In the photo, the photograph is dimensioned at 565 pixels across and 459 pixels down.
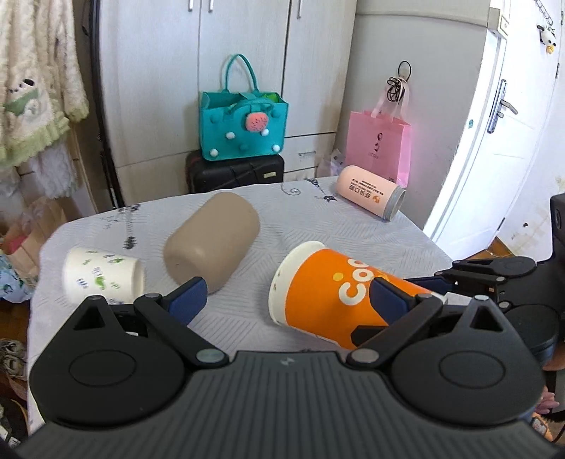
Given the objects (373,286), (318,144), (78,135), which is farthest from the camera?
(318,144)

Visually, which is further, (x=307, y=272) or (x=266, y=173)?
(x=266, y=173)

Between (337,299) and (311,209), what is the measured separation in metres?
0.25

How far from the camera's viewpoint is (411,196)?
942mm

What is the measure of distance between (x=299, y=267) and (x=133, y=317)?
147mm

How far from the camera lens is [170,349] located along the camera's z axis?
0.192 ft

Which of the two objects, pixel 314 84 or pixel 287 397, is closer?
pixel 287 397

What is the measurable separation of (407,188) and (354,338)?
3.013 ft

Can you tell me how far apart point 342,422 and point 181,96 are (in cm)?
98.2

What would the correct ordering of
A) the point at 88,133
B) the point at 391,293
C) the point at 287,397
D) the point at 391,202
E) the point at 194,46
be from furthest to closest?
the point at 88,133 > the point at 194,46 > the point at 391,202 > the point at 391,293 > the point at 287,397

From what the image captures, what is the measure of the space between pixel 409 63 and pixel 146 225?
3.307ft

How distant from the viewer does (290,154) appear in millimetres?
1218

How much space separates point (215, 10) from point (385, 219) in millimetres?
862

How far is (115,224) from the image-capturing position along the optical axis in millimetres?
333

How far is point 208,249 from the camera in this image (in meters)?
0.24

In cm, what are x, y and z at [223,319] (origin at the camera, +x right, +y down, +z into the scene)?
(-6.3, 10.3, 25.0)

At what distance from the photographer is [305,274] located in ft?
0.68

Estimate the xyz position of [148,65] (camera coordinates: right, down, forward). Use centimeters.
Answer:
(-45.6, -51.1, 68.2)

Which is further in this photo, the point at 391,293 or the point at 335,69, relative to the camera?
the point at 335,69

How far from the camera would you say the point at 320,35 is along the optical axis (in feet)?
2.99

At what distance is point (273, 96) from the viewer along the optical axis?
2.947 feet

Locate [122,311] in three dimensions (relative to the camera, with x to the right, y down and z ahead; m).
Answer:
(-0.062, 0.035, 0.082)

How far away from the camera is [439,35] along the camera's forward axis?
625 millimetres
